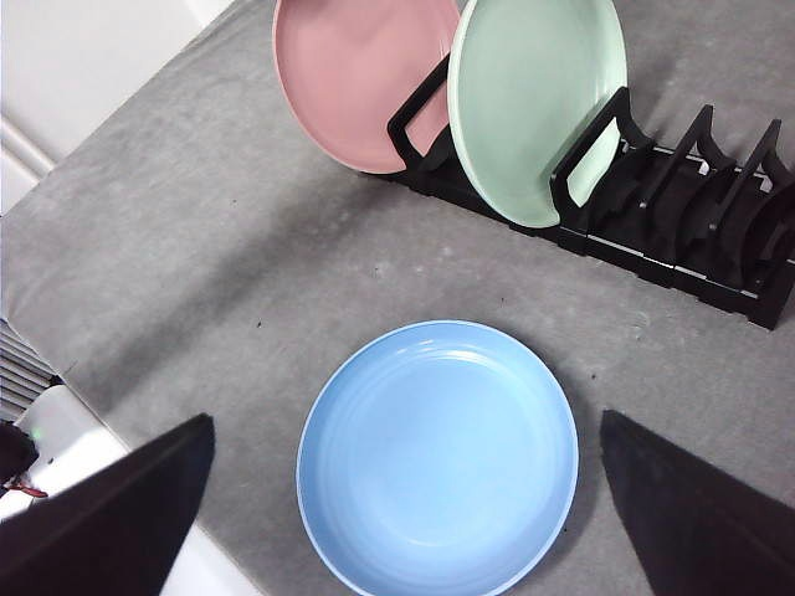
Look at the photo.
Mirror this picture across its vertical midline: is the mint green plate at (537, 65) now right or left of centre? left
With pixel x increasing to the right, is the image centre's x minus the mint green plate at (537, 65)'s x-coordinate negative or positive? negative
